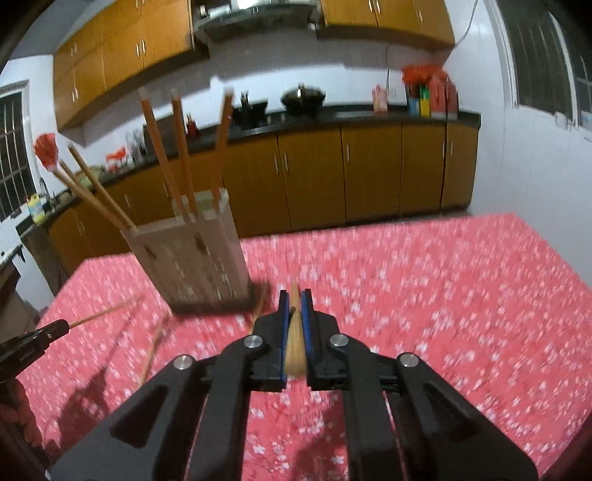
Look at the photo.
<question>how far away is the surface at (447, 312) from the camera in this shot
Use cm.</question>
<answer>22.8</answer>
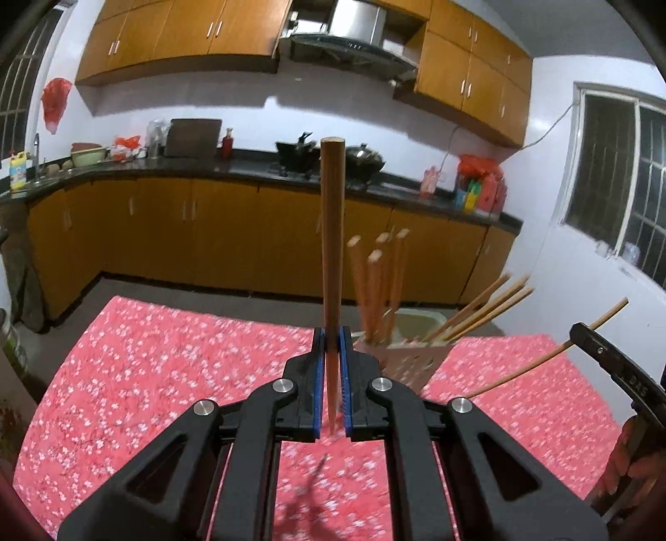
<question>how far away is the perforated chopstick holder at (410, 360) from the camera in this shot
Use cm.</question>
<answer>28.4</answer>
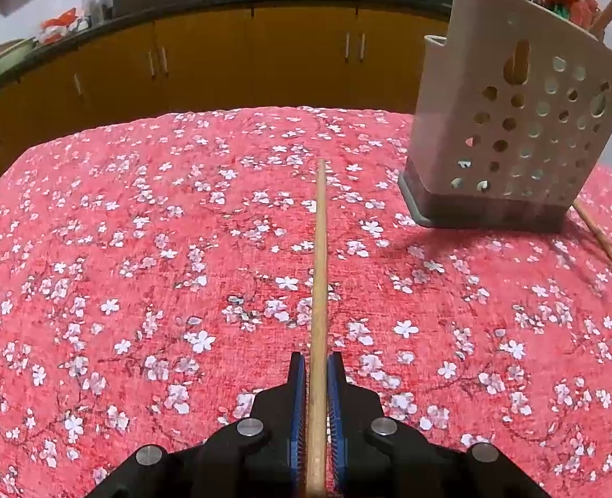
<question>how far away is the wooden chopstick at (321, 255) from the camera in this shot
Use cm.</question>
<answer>15.6</answer>
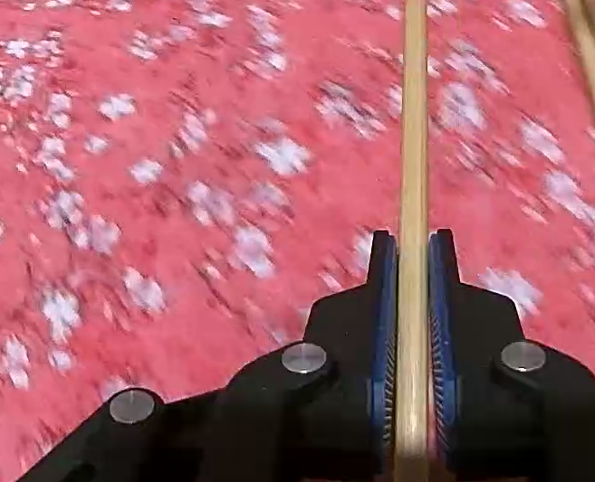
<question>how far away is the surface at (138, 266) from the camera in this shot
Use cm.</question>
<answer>14.0</answer>
